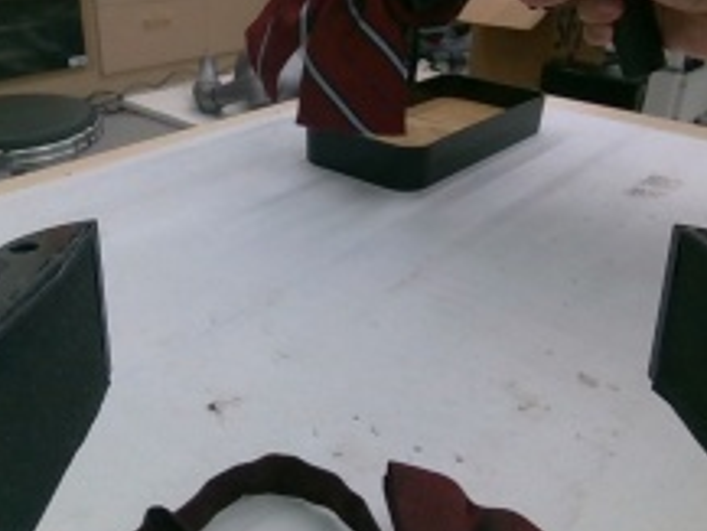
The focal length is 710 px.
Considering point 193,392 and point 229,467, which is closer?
point 229,467

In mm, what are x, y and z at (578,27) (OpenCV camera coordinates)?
(744, -792, 2356)

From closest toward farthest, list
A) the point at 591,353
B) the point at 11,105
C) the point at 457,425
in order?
1. the point at 457,425
2. the point at 591,353
3. the point at 11,105

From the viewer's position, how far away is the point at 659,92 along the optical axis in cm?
208.8

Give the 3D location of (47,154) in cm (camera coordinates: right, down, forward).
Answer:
(-53.9, -19.5, 120.3)

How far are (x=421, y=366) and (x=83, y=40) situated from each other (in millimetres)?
2843

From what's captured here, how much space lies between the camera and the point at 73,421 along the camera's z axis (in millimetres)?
92

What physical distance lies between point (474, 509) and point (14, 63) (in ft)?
9.250

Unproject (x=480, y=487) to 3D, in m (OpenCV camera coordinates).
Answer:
(0.040, 0.071, 0.234)

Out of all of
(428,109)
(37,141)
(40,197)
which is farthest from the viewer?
(37,141)

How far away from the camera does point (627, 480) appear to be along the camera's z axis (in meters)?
0.240

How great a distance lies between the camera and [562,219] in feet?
1.396

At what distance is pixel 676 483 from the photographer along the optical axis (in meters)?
0.241

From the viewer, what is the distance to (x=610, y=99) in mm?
2076

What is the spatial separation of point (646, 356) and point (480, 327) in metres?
0.068

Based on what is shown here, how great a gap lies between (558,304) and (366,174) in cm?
16.9

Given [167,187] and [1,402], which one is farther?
[167,187]

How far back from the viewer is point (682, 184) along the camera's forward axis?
487 millimetres

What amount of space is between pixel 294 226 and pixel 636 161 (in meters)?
0.277

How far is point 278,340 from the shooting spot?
299 millimetres

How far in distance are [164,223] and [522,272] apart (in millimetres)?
196

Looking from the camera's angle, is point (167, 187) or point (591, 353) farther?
point (167, 187)

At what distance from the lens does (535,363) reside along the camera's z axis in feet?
0.971
